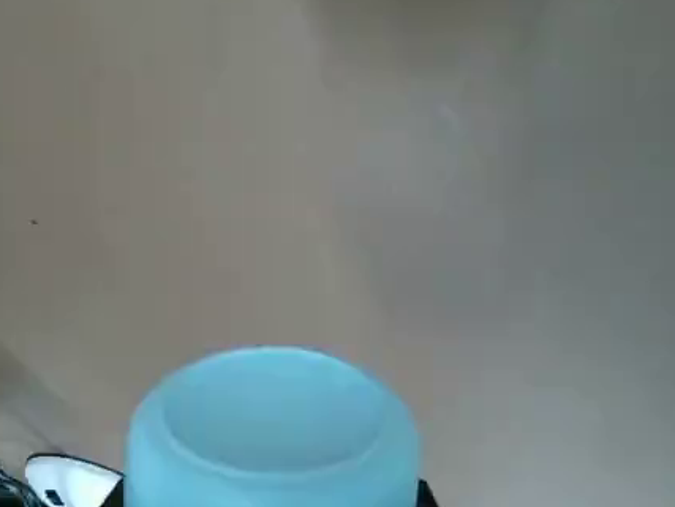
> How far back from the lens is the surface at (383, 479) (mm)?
107 mm
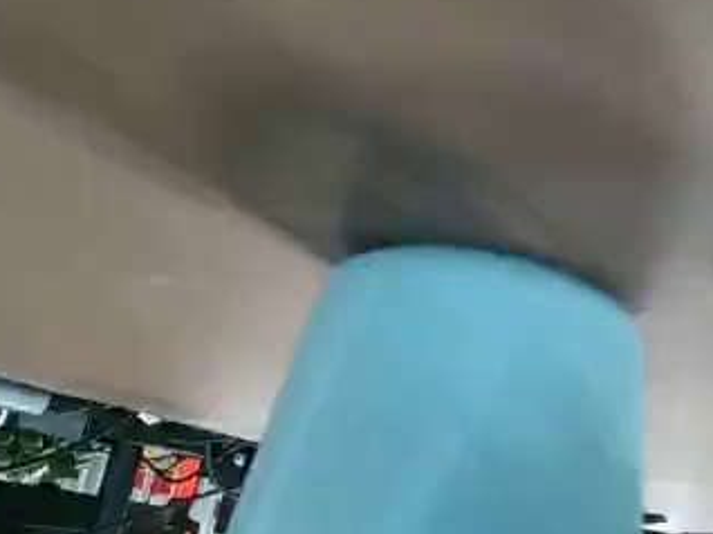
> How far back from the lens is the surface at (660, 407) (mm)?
238 mm
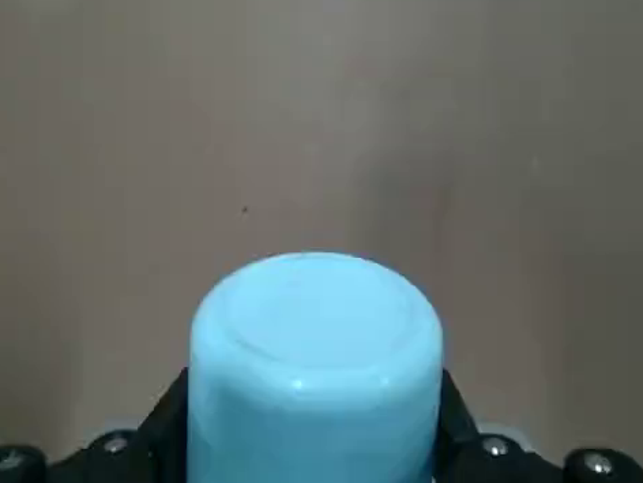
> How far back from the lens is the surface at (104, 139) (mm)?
432 mm
